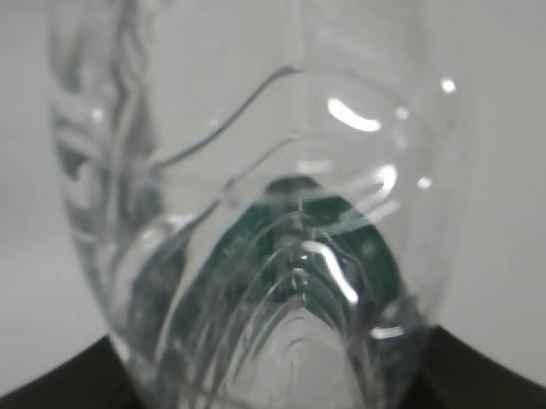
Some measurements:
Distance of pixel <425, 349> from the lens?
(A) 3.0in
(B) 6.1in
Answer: A
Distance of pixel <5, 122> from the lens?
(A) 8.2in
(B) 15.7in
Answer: A
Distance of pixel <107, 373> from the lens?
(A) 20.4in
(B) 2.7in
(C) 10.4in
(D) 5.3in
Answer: B
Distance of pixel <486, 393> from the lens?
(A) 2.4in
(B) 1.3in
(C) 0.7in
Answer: A
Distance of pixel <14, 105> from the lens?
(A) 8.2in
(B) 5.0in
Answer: A
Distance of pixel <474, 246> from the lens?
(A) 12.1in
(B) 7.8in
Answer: A
